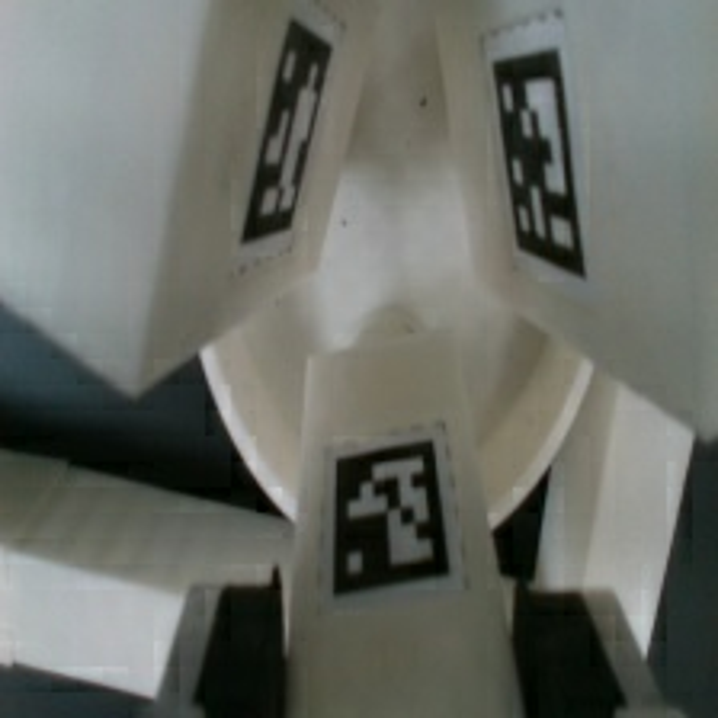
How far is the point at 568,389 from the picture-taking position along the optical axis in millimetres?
126

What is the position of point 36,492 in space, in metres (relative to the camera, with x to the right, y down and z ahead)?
(-0.099, 0.024, 0.153)

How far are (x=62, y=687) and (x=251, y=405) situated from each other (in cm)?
11.1

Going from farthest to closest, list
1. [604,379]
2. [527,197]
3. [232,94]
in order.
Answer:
[604,379], [527,197], [232,94]

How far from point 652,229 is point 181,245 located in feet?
0.19

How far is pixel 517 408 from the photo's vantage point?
141 mm

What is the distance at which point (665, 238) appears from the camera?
2.44 inches

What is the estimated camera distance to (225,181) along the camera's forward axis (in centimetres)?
6.8

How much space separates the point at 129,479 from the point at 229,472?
1.28 inches

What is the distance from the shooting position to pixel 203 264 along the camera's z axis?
0.220 feet

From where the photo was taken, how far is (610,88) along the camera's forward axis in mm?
65

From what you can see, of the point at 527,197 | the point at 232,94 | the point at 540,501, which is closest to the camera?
the point at 232,94

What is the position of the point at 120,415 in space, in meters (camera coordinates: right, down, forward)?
(-0.077, 0.011, 0.161)

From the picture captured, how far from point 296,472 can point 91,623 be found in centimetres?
6.2

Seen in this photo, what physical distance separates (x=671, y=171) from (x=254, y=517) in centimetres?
13.5

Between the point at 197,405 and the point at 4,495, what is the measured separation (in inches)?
2.21

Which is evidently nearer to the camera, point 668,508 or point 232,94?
point 232,94

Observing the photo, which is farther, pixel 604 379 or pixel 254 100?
pixel 604 379

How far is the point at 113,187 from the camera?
0.06 m

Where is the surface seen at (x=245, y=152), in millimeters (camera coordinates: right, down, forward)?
(-17, -16, 71)

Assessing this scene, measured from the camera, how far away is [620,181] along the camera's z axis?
0.220 feet

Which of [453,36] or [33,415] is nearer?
[453,36]

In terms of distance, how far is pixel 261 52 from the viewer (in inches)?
2.70
